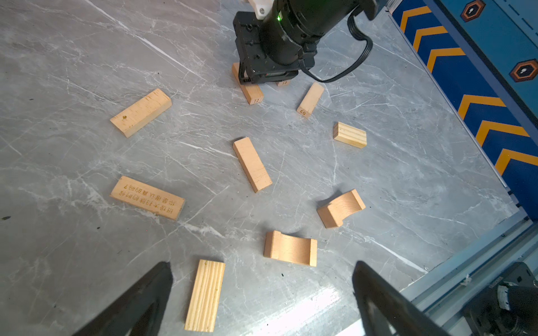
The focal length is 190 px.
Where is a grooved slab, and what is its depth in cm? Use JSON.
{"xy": [204, 298], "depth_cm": 19.9}
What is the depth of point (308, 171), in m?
0.31
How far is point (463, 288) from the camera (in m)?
0.32
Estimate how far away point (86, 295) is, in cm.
18.7
